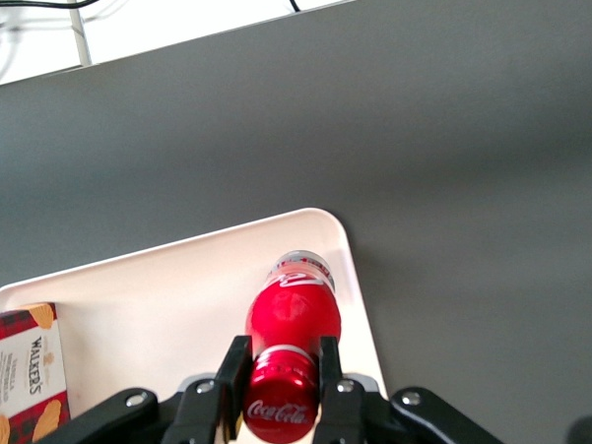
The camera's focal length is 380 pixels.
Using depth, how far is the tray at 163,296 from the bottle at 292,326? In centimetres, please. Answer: 26.1 centimetres
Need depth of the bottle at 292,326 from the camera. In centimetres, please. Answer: 15.4 centimetres
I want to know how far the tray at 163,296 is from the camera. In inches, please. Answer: 14.9 inches
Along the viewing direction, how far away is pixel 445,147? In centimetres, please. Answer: 36.3 centimetres
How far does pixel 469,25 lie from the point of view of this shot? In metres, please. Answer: 0.365 metres
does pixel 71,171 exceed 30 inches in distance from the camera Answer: nope
